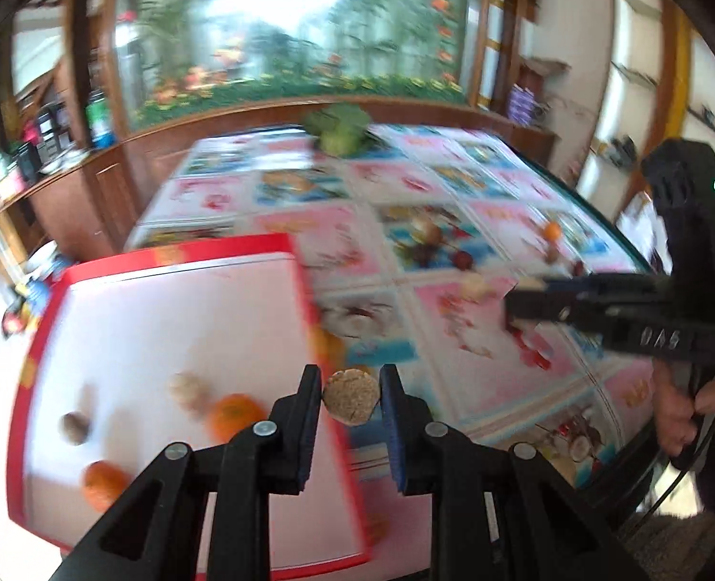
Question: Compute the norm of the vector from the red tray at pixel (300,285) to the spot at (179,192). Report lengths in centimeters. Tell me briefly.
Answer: Looks like 30.2cm.

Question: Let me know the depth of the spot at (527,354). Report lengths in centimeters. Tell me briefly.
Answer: 21.5cm from the camera.

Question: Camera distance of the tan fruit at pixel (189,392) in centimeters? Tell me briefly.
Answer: Depth: 14.2cm.

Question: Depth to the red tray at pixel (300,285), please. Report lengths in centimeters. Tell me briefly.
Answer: Roughly 22.8cm from the viewpoint.

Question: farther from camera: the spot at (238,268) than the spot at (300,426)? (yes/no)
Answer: yes

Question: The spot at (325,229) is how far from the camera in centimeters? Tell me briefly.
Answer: That's 32.0cm.

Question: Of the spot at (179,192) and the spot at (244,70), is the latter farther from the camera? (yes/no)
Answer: yes

